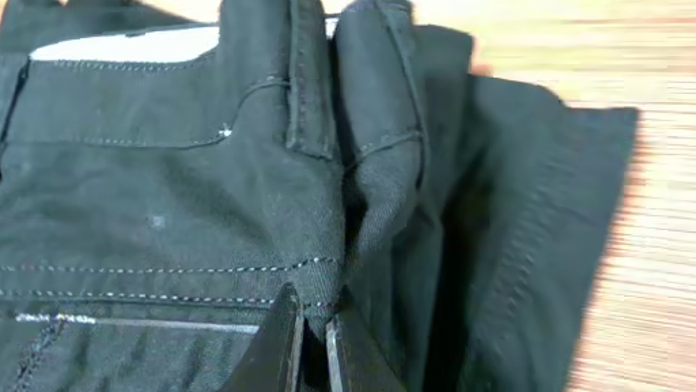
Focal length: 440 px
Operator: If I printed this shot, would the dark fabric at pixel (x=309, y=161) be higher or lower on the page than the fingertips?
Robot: Higher
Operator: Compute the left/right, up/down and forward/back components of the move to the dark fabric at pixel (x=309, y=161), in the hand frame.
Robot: Left by 0.2 cm, up by 1.4 cm and forward by 4.1 cm
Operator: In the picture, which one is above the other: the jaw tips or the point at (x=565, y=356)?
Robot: The jaw tips
